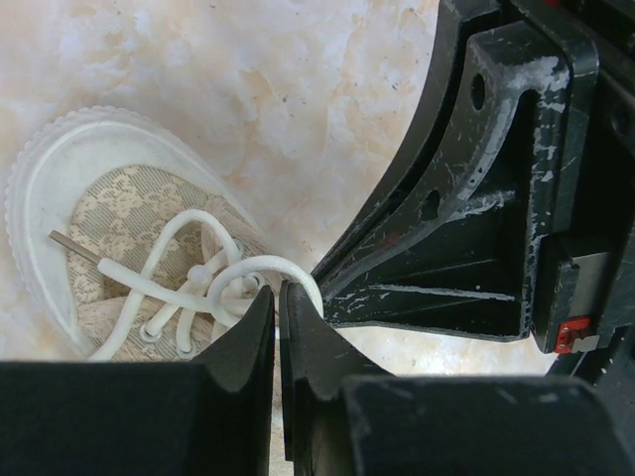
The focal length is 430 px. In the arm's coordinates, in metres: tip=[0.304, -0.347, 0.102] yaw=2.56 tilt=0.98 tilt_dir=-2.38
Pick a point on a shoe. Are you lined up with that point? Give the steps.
Shoe: pixel (104, 233)
Going straight down, the gripper lands at: (233, 285)
Offset right in the image ≈ -0.061 m
Offset up in the image ≈ 0.022 m
Image right, in the arm's axes = (cos(yaw), sin(yaw)) = (cos(2.56), sin(2.56)) = (-0.836, 0.549)
Image up, in the arm's axes = (-sin(yaw), cos(yaw)) = (-0.549, -0.836)
Move = offset right * image right + offset up * image up = -0.061 * (-0.836, 0.549) + 0.022 * (-0.549, -0.836) = (0.039, -0.052) m
Target = tip + move = (0.304, -0.347) + (0.039, -0.052) = (0.343, -0.399) m
Distance to move = sqrt(0.039^2 + (-0.052)^2) = 0.065 m
Lined up (within 0.02 m)? 0.065 >= 0.02, so no
